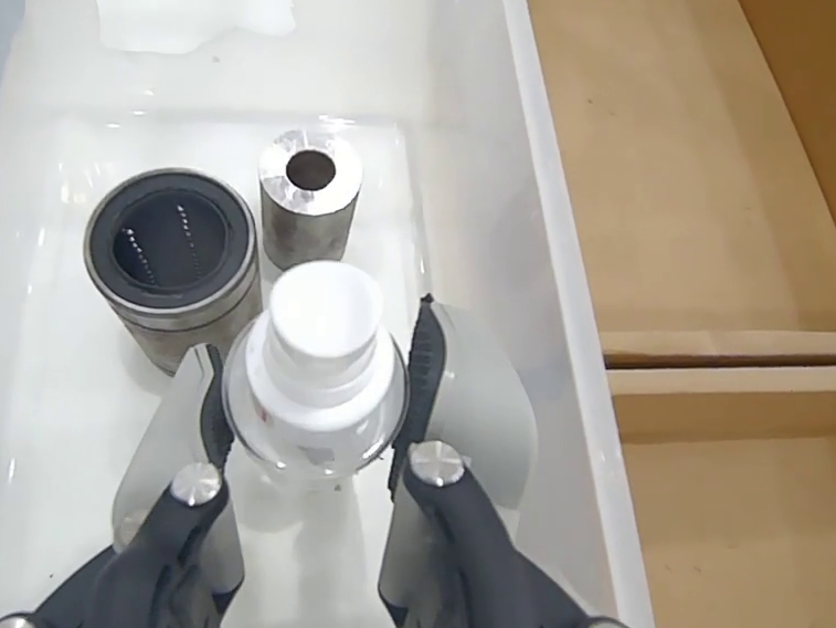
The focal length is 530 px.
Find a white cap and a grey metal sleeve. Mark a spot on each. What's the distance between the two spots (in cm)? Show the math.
White cap: pixel (319, 373), depth: about 9.0 cm
Grey metal sleeve: pixel (308, 199), depth: about 18.8 cm
Offset in the image plane: about 5.7 cm
Depth offset = 18.8 - 9.0 = 9.8 cm
Distance = sqrt(offset in the image plane^2 + depth offset^2) = sqrt(5.7^2 + 9.8^2) = 11.3 cm
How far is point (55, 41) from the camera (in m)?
0.216
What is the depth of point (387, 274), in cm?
23.9
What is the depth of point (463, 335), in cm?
11.3
